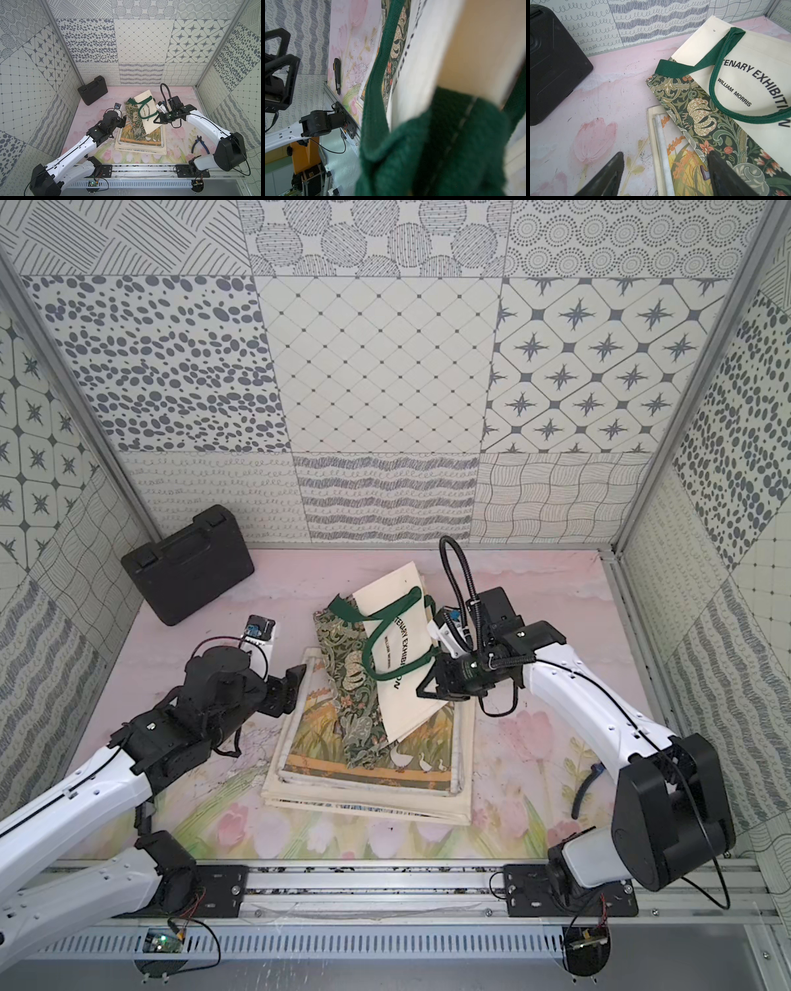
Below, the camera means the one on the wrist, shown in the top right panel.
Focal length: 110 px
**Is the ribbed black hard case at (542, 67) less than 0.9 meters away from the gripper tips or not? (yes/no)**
yes

